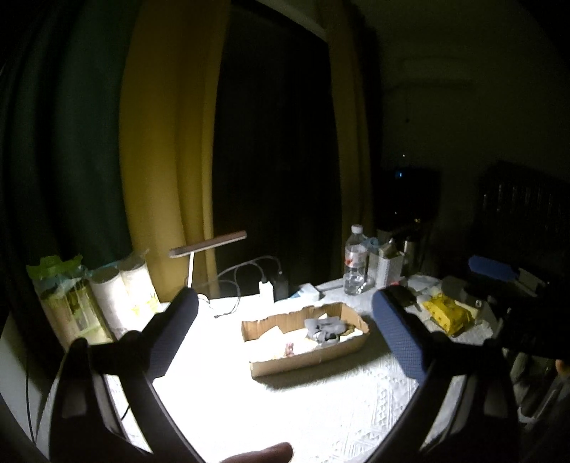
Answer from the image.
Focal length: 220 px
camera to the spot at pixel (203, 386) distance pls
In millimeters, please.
324 mm.
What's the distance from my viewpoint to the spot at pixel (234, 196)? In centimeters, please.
79.9 cm.
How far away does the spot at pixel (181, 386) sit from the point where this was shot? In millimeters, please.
313 mm.
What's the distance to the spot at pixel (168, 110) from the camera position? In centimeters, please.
48.8 cm.
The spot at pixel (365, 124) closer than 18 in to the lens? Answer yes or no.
No.
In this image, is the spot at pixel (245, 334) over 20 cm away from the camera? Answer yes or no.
Yes.
